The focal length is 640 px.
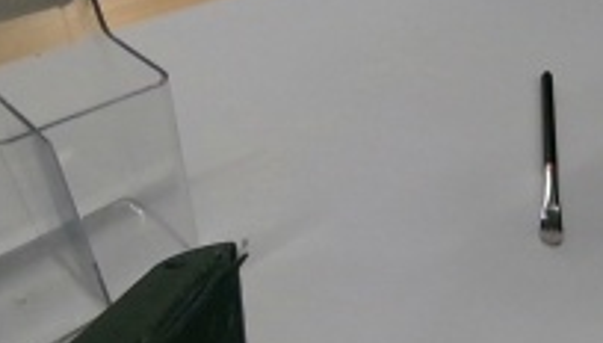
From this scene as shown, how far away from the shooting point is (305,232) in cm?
29.1

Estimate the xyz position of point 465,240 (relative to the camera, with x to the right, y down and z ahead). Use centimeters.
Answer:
(7.4, 3.1, 28.2)

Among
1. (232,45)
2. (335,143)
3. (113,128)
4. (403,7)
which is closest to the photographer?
(113,128)

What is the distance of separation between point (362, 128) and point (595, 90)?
154 millimetres

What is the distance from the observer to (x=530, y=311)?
0.815 ft

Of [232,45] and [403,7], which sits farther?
[403,7]

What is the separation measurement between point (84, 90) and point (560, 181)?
222 millimetres

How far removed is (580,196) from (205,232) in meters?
0.181

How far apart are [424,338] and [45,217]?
0.138 m

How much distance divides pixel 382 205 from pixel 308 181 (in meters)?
0.039

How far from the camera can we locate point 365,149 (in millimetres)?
339

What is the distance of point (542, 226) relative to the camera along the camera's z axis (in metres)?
0.283

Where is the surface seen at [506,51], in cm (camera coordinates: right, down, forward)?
(13.7, -8.0, 42.1)

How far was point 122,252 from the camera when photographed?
0.248m

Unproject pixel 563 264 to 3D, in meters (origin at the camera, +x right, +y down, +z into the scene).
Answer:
(0.116, 0.041, 0.268)

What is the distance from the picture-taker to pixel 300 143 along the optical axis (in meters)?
0.345

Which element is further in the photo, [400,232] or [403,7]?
[403,7]

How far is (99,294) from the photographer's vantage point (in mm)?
250

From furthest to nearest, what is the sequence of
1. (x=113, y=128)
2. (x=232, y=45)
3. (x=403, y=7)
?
1. (x=403, y=7)
2. (x=232, y=45)
3. (x=113, y=128)

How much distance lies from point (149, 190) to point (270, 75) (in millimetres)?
173

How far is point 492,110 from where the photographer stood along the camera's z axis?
36.6 centimetres

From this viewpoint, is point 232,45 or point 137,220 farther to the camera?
point 232,45

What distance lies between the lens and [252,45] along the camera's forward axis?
1.399ft
